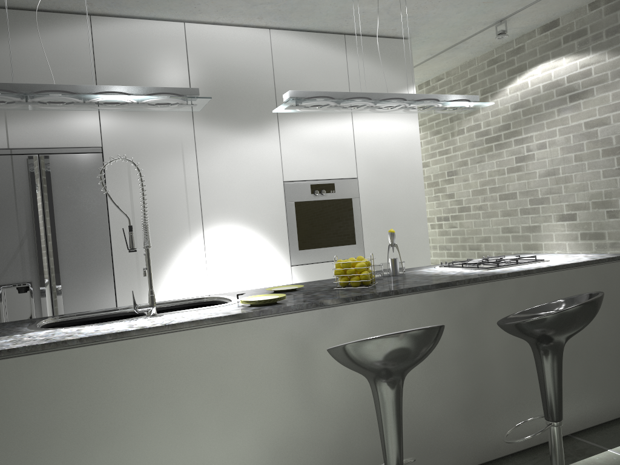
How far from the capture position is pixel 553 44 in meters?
4.88

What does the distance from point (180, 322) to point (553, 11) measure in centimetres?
428

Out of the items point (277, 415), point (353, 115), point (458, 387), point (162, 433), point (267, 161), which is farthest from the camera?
point (353, 115)

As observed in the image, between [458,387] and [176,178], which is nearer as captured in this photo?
[458,387]

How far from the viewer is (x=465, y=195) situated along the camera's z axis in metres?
6.12

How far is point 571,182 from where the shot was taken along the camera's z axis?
4.83 m

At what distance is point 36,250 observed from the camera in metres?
3.61

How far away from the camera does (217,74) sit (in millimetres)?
4223

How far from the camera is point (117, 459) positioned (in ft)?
6.76

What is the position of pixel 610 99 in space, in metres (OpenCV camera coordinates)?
(2.48, -1.09, 4.42)

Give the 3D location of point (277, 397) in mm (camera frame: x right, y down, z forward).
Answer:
(-141, 718, 2335)

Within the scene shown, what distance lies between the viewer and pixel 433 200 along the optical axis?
666cm

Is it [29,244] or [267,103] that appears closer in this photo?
[29,244]

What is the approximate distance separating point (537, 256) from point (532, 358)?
3.30 feet

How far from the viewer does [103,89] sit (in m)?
2.69

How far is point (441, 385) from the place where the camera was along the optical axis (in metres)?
2.69

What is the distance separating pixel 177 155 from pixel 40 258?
3.93 feet

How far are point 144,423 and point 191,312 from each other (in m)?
0.52

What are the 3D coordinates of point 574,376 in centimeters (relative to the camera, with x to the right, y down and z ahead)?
(152, 82, 307)

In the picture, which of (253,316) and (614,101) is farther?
(614,101)

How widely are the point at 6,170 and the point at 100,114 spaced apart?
73 cm

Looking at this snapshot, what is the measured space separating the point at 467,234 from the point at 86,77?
14.0ft

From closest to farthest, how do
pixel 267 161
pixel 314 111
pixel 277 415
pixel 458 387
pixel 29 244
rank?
pixel 277 415
pixel 458 387
pixel 314 111
pixel 29 244
pixel 267 161
